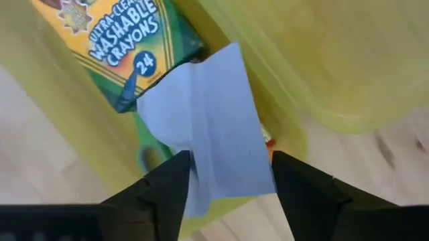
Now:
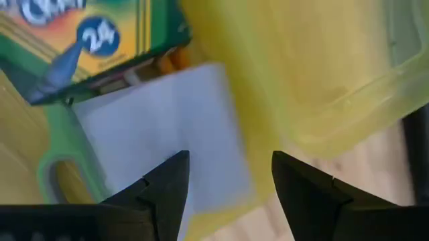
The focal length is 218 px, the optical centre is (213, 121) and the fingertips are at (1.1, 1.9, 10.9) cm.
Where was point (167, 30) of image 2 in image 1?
[183, 47]
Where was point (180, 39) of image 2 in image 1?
[193, 50]
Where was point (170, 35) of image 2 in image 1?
[185, 49]
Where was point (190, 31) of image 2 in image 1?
[199, 42]
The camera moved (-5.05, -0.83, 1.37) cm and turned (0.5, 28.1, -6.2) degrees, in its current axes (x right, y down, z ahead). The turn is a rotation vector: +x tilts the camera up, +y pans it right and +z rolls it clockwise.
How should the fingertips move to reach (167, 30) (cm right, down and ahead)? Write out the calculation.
In image 1: (183, 47)
Lens distortion: small
Without the rotation = (183, 47) rotated by (-0.5, -28.1, 6.2) degrees = (67, 24)
Disparity in x = 67 - 167 = -100 px
Pixels from centre = 67 - 213 = -146 px
Depth = (focal length × move right - pixels from centre × move ahead) / disparity = (218 × (-5.05) - (-146) × 1.37) / (-100) = (-1100.9 - (-200.02)) / (-100) = -900.88 / (-100) = 9.0 cm
Right of the camera = (x - centre x) × depth / focal length = (167 - 213) × 9.0 / 218 = -1.9 cm
Down from the camera = (y - centre y) × depth / focal length = (30 - 121) × 9.0 / 218 = -3.8 cm
From the fingertips = (right, down, depth) - fingertips = (-1.9, -3.8, 9.0) - (1.1, 1.9, 10.9) = (-3.0, -5.7, -1.9) cm
If I closed now, would that point be between the fingertips? no
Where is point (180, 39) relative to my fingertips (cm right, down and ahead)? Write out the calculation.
In image 1: (193, 50)
Lens distortion: small
Without the rotation = (193, 50) rotated by (-0.5, -28.1, 6.2) degrees = (80, 31)
Disparity in x = 80 - 180 = -100 px
Pixels from centre = 80 - 213 = -133 px
Depth = (focal length × move right - pixels from centre × move ahead) / disparity = (218 × (-5.05) - (-133) × 1.37) / (-100) = (-1100.9 - (-182.21)) / (-100) = -918.69 / (-100) = 9.2 cm
Right of the camera = (x - centre x) × depth / focal length = (180 - 213) × 9.2 / 218 = -1.4 cm
Down from the camera = (y - centre y) × depth / focal length = (39 - 121) × 9.2 / 218 = -3.5 cm
From the fingertips = (right, down, depth) - fingertips = (-1.4, -3.5, 9.2) - (1.1, 1.9, 10.9) = (-2.5, -5.4, -1.7) cm
If I closed now, would that point be between the fingertips? no
